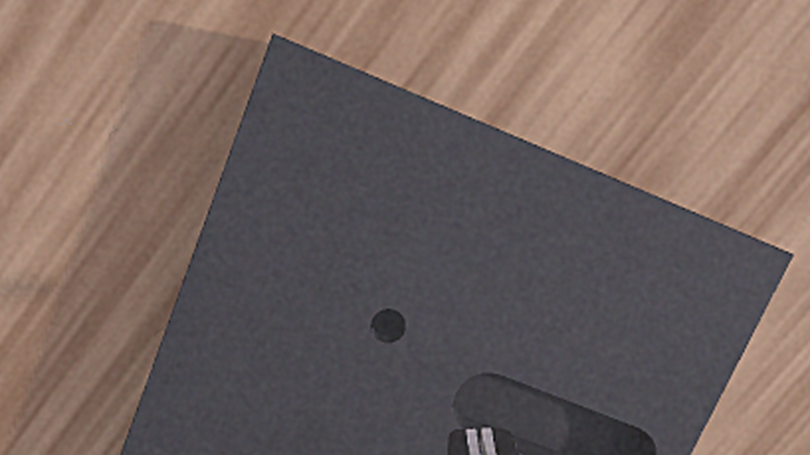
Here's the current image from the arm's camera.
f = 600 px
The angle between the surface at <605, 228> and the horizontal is 0 deg.
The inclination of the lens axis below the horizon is 82 deg.
